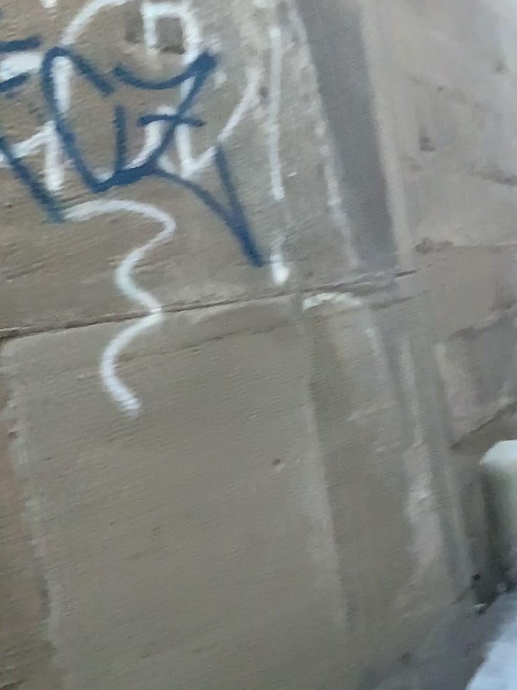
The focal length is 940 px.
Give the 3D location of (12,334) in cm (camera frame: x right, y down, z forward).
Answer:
(-36, -2, 139)

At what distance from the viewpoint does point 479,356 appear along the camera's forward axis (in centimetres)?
348

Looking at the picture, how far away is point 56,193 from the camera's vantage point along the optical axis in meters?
1.49

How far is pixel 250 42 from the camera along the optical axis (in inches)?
81.2

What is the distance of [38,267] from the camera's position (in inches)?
57.3

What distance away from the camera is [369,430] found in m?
2.30

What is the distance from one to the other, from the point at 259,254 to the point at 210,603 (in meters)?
0.71

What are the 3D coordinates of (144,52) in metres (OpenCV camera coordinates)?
(-0.22, -0.56, 1.77)

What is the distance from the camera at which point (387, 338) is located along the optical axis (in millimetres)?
2508

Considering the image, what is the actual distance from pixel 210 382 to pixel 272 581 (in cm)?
43

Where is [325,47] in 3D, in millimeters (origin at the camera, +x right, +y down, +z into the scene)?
(172, -764, 2380)

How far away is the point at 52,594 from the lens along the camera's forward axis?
4.61 ft

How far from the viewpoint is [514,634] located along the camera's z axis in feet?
9.21

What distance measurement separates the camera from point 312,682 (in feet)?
6.61

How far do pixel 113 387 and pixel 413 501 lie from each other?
4.05 ft

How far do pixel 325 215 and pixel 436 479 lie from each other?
835mm

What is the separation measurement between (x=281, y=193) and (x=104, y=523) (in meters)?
0.89
